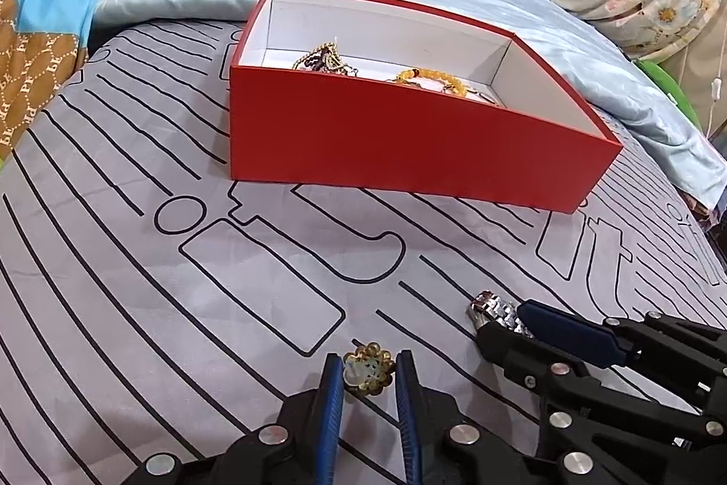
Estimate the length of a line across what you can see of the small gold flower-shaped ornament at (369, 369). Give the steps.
Physical size ~ 1.9 cm
Endpoints: (369, 343), (369, 395)
Size in the image = 395 - 343 = 52 px
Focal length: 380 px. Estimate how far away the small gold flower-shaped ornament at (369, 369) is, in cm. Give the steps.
Depth = focal length * physical size / size in the image = 380 * 1.9 / 52 = 13.9 cm
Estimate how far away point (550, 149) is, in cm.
18.7
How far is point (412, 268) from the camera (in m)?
0.18
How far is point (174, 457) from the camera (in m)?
0.07
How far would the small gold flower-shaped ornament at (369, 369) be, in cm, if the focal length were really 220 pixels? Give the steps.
Depth = focal length * physical size / size in the image = 220 * 1.9 / 52 = 8.0 cm
